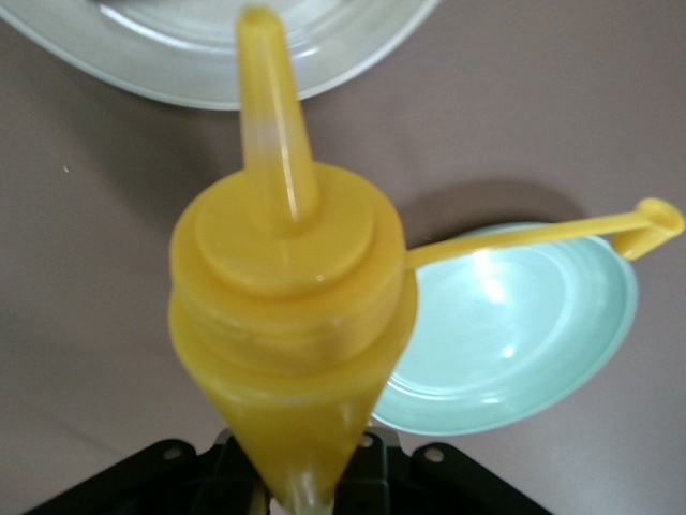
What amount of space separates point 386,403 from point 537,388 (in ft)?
0.415

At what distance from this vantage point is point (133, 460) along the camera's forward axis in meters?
0.108

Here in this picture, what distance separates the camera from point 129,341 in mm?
267

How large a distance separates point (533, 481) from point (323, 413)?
0.506 meters

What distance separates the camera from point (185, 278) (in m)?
0.072

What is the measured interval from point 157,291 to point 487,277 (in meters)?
0.207

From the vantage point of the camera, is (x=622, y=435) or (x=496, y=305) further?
(x=622, y=435)

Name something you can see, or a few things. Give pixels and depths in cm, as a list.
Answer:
- bottle [289, 322]: 6.8 cm

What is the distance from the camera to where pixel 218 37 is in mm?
168

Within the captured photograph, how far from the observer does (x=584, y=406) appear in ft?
1.301

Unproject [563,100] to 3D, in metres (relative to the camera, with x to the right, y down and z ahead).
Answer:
(0.114, -0.084, 0.216)

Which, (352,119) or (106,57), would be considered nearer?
(106,57)

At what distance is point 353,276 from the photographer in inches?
2.89

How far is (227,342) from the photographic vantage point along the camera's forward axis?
0.229 ft

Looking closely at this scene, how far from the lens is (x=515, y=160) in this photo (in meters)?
0.231

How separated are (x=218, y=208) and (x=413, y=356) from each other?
252 millimetres

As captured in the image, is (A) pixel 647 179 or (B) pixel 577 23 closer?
(B) pixel 577 23

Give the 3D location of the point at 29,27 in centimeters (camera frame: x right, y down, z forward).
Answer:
(-11.0, -8.1, 14.4)
